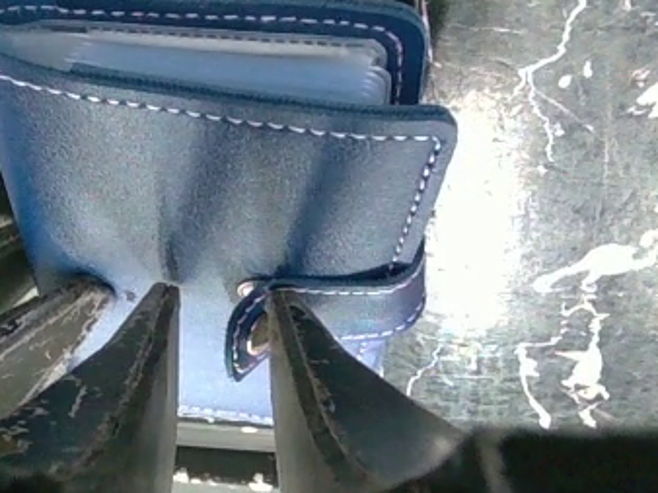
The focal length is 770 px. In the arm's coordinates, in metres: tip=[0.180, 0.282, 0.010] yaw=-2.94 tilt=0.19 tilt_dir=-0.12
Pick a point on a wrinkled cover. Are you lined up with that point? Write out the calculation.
Wrinkled cover: pixel (222, 308)
Spot straight below the gripper: (226, 310)
Error right in the picture ≈ -0.001 m
Error up in the picture ≈ 0.000 m
Picture right, in the arm's axes = (cos(yaw), sin(yaw)) = (cos(-2.94), sin(-2.94)) = (-0.980, -0.200)
Picture up, in the arm's axes = (-sin(yaw), cos(yaw)) = (0.200, -0.980)
Move = error right × picture right + error up × picture up = -0.001 × (-0.980, -0.200) + 0.000 × (0.200, -0.980) = (0.001, 0.000) m
New position = tip + move = (0.180, 0.282) + (0.001, 0.000) = (0.181, 0.282) m
Length of the move = √(0.001² + 0.000²) = 0.001 m
Lined up (within 0.02 m)? 0.001 < 0.02, so yes
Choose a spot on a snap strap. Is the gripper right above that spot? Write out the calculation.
Snap strap: pixel (335, 304)
Spot straight below the gripper: (226, 310)
Error right in the picture ≈ 0.021 m
Error up in the picture ≈ 0.008 m
Picture right, in the arm's axes = (cos(yaw), sin(yaw)) = (cos(-2.94), sin(-2.94)) = (-0.980, -0.200)
Picture up, in the arm's axes = (-sin(yaw), cos(yaw)) = (0.200, -0.980)
Move = error right × picture right + error up × picture up = 0.021 × (-0.980, -0.200) + 0.008 × (0.200, -0.980) = (-0.019, -0.012) m
New position = tip + move = (0.180, 0.282) + (-0.019, -0.012) = (0.161, 0.270) m
Length of the move = √((-0.019)² + (-0.012)²) = 0.022 m
Lined up (within 0.02 m)? 0.022 ≥ 0.02, so no
